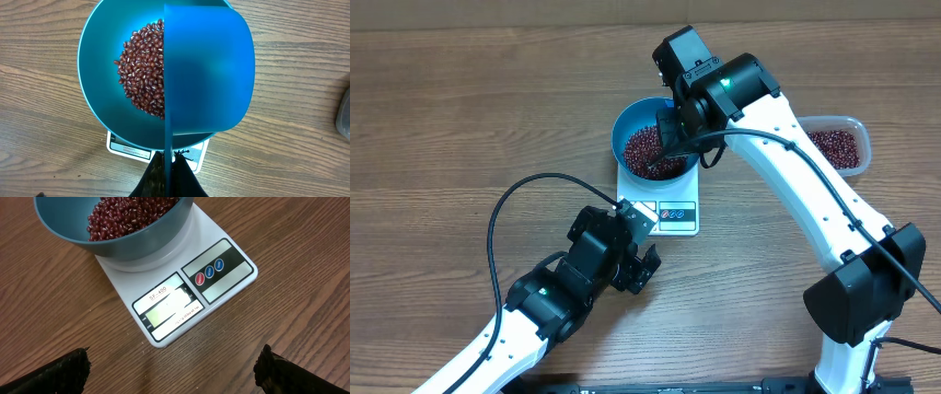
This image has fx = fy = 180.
Under 13 inches from the camera, the beans at pixel 143,72?
a) Yes
b) No
a
depth from camera for the bowl at pixel 95,82
a) 7.6 inches
b) 4.1 inches
a
Compare point 249,130 with the blue scoop at pixel 207,72: which one is closer to the camera?
a) point 249,130
b) the blue scoop at pixel 207,72
b
Say whether point 233,128 is located less than 5.9 inches from the camera that shot this.
a) No
b) Yes
a
